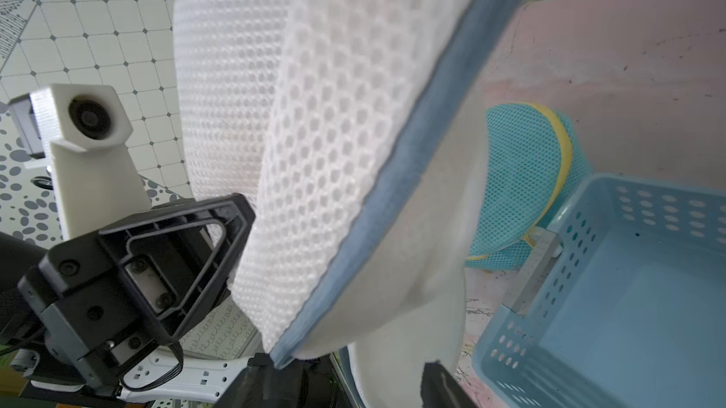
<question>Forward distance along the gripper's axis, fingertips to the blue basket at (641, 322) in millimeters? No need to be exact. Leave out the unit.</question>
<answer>135</answer>
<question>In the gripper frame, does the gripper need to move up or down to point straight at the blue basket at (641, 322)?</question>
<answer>down</answer>
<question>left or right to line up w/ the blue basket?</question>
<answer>right</answer>
